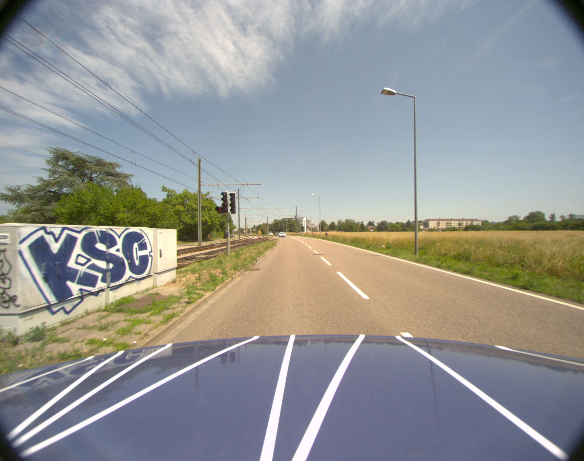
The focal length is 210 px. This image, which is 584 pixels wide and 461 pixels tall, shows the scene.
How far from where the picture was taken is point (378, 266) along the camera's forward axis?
911 cm

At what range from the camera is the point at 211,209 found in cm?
4200

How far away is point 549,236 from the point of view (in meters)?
10.3

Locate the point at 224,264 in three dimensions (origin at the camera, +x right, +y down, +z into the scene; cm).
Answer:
(-291, 135, 863)

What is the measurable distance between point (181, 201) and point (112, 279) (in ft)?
125

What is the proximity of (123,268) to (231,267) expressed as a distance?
14.3 ft

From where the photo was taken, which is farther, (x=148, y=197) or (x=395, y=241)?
(x=148, y=197)

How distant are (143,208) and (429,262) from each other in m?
27.5

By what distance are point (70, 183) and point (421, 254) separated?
44332mm

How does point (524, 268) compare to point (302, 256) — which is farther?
point (302, 256)

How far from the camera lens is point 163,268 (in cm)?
524

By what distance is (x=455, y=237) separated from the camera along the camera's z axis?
47.7ft

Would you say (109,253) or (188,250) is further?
(188,250)

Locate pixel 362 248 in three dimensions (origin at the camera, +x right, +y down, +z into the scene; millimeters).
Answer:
(5685, 1290, 16823)

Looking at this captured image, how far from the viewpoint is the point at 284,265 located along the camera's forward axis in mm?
10017

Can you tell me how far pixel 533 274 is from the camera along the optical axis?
6.12 metres

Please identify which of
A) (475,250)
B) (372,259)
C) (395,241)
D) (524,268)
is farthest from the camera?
(395,241)

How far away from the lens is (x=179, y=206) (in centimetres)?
3600

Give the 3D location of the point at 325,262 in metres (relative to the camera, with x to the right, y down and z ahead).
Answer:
(1.70, 1.53, 10.72)

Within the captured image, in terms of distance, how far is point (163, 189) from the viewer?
37110mm

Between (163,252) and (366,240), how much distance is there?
17871 mm

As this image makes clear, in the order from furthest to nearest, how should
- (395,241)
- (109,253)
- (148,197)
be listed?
(148,197), (395,241), (109,253)

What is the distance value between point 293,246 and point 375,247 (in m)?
8.59
